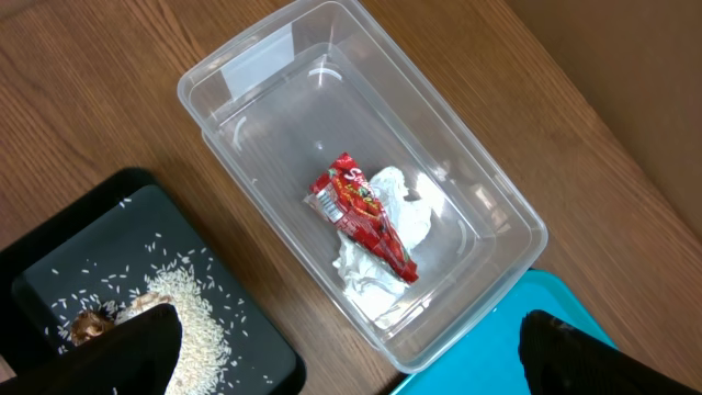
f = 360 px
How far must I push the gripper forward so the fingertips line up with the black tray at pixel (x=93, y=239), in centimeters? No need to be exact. ~23 centimeters.
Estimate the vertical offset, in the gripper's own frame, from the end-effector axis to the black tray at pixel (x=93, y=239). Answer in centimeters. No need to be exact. Go 12 centimeters down.
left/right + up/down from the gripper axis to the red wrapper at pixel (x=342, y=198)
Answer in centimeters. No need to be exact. Left 1 centimeter, down 8 centimeters.
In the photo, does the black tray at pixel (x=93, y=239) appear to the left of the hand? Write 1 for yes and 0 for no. 1
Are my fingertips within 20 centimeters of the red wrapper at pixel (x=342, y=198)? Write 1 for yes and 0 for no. 0
